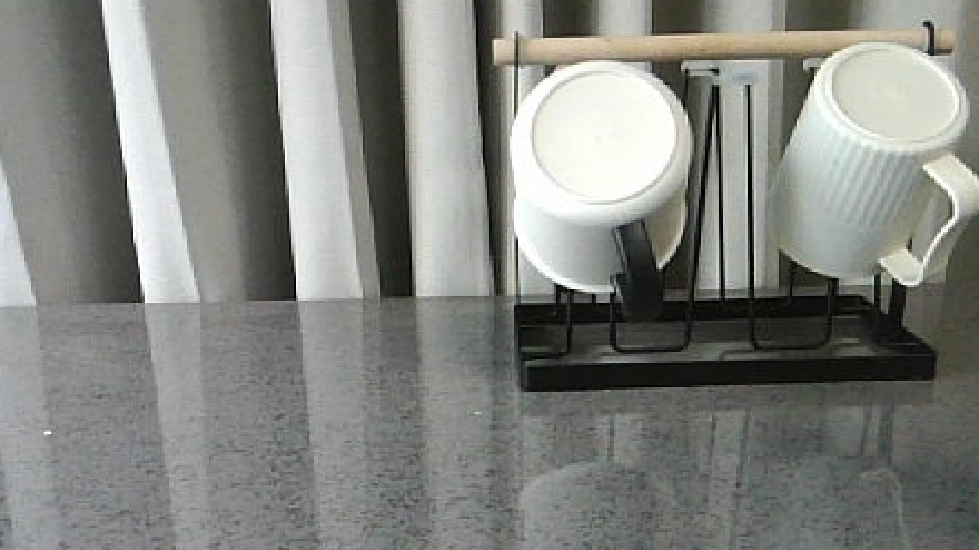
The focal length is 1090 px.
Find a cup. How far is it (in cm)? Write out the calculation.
Location: (864, 165)
Edges: (845, 276), (930, 58)
Apparent size = √((930 - 845)² + (276 - 58)²) = 234 px
True size ≈ 11.5 cm
Distance = focal length · true size / apparent size = 1090 · 11.5 / 234 = 53.6 cm
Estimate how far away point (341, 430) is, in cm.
53.1
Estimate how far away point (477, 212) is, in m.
0.762
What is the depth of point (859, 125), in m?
0.520
